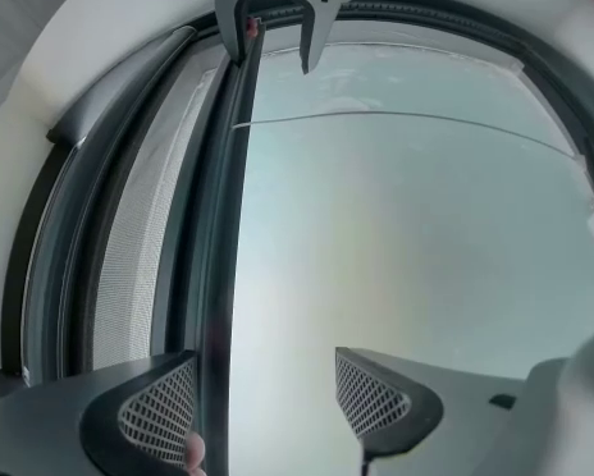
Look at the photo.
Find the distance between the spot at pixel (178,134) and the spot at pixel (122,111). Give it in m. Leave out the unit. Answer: 0.106
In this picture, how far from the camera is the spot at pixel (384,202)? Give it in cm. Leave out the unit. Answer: 17.2
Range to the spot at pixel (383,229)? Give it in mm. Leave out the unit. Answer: 164
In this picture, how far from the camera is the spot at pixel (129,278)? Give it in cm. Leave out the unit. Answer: 15.9
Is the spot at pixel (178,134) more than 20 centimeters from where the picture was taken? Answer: Yes
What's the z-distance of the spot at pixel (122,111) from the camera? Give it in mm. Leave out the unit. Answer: 147
